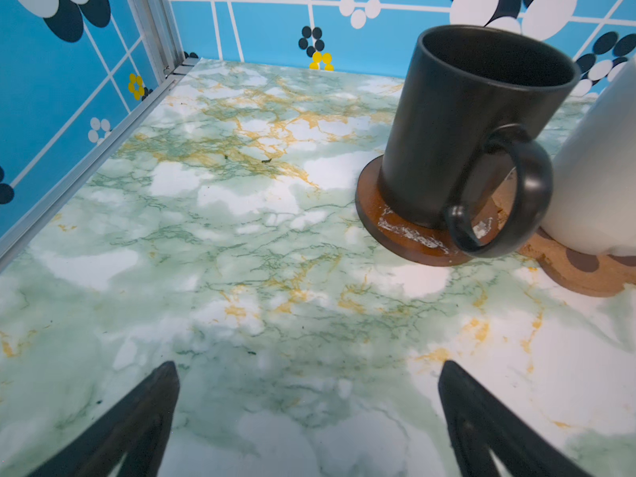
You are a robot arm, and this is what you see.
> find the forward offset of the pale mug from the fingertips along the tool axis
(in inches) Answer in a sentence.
For the fingertips to be even with the pale mug, the arm must advance 3.3 inches.
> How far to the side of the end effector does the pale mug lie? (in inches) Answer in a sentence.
The horizontal offset in the image from the tool tip to the pale mug is 7.2 inches right.
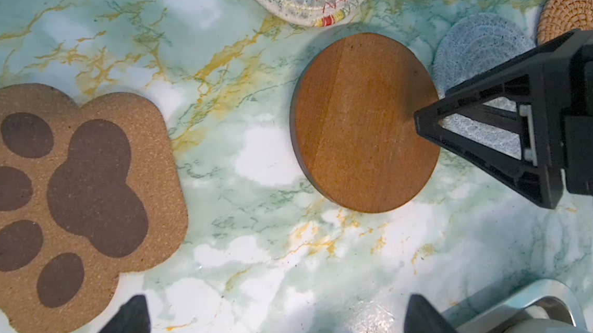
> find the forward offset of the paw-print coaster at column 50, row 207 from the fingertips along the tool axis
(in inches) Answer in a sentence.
For the fingertips to be even with the paw-print coaster, the arm must advance 3.1 inches.
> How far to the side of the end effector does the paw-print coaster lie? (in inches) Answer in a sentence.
The horizontal offset in the image from the tool tip to the paw-print coaster is 4.5 inches left.
